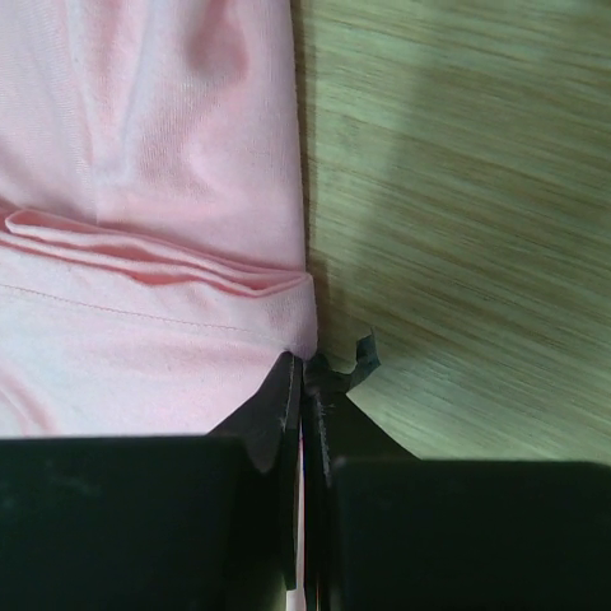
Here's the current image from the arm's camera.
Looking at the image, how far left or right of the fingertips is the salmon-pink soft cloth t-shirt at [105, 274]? left: 0.067 m
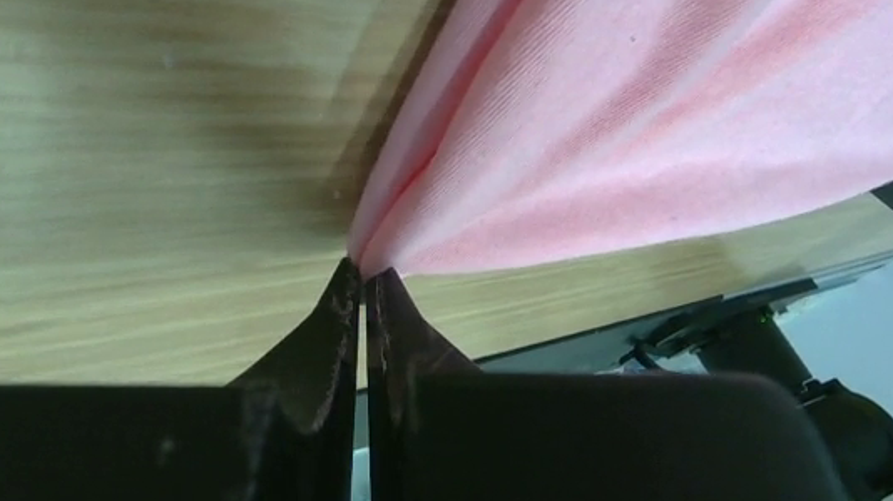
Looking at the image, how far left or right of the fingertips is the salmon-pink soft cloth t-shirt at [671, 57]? right: 0.056 m
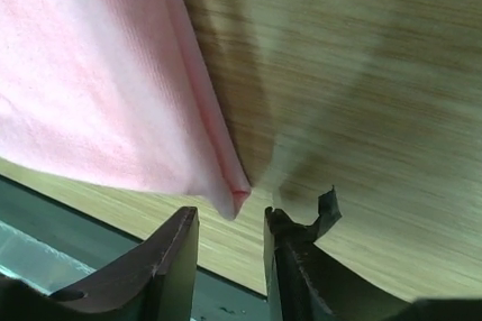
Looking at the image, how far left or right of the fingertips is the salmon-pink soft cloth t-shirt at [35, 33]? left: 0.053 m
